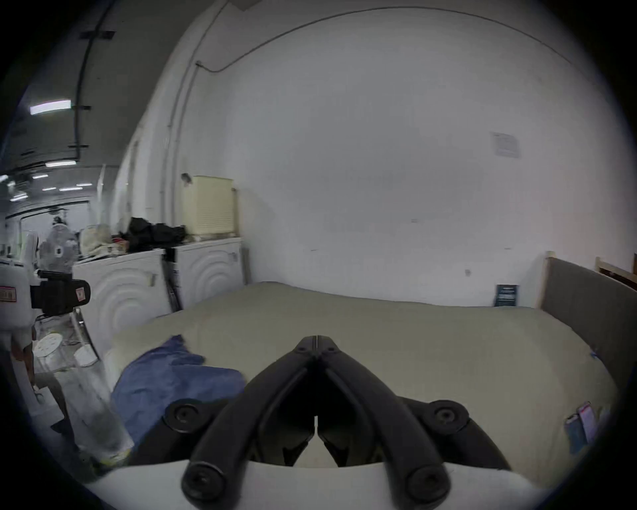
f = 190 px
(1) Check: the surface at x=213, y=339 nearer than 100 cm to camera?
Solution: Yes
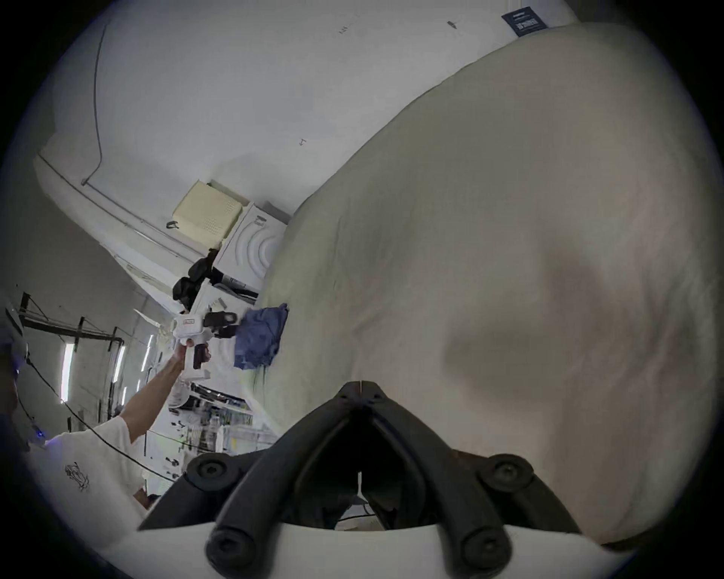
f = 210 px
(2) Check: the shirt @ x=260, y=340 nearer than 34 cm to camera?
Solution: No
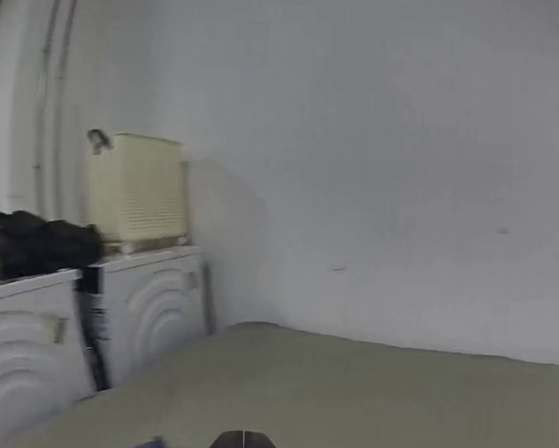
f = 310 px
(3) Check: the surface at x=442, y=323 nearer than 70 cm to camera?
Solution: No
